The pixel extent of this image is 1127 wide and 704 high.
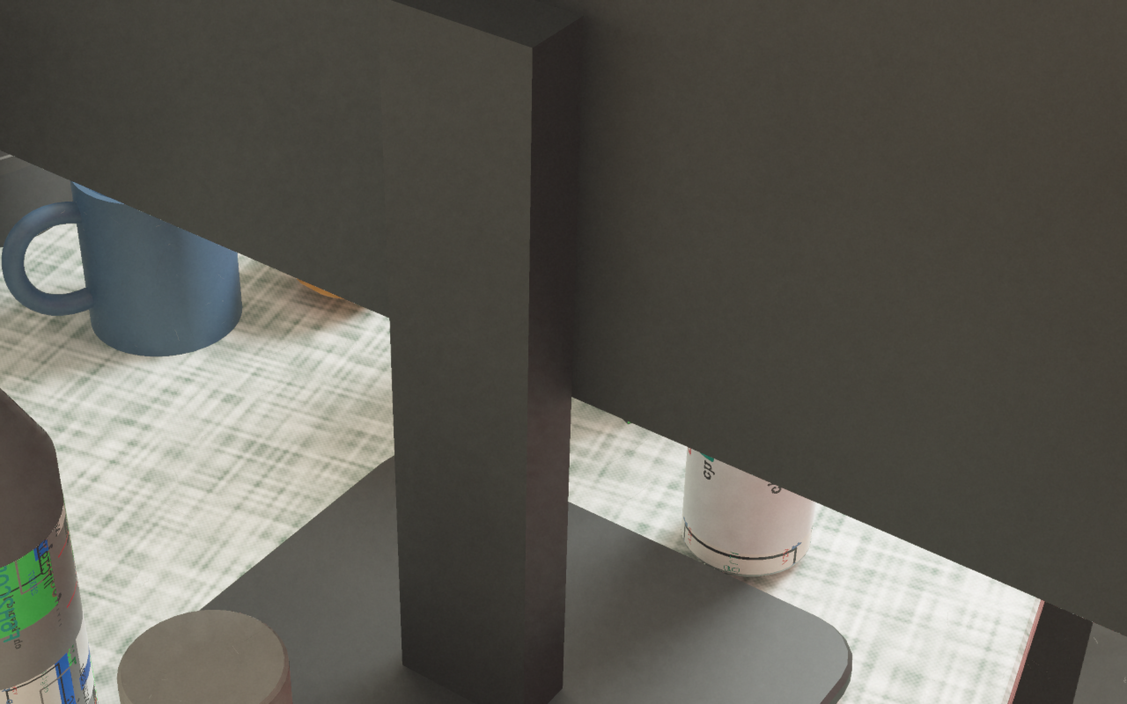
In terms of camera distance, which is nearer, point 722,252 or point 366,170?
point 722,252

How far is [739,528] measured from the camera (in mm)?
756

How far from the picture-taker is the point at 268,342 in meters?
0.899

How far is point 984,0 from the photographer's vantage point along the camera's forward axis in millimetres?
478

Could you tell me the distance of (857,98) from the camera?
1.685ft

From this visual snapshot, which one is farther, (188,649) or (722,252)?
(188,649)

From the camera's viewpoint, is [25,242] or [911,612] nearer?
[911,612]

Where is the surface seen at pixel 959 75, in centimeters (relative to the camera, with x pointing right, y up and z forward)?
(10.1, 7.0, 49.2)

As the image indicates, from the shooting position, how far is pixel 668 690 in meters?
0.710

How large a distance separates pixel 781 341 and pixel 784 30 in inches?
3.87

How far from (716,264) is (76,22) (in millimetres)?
265

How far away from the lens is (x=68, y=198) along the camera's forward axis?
986 millimetres

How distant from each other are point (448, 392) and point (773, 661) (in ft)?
0.598

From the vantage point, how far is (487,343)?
1.985 feet

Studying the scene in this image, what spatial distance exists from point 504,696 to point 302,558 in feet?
0.387

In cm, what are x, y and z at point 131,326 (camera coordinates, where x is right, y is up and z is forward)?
(-19.6, 1.1, 88.0)

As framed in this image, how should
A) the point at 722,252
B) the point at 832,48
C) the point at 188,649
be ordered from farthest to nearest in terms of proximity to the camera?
the point at 188,649, the point at 722,252, the point at 832,48

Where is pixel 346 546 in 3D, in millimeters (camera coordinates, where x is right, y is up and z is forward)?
(-86, -77, 771)

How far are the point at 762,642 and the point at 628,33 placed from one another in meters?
0.277

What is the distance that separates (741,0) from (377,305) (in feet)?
0.663

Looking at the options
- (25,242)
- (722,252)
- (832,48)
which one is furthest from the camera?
(25,242)

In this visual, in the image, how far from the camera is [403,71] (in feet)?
1.866

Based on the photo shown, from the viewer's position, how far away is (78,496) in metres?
0.807
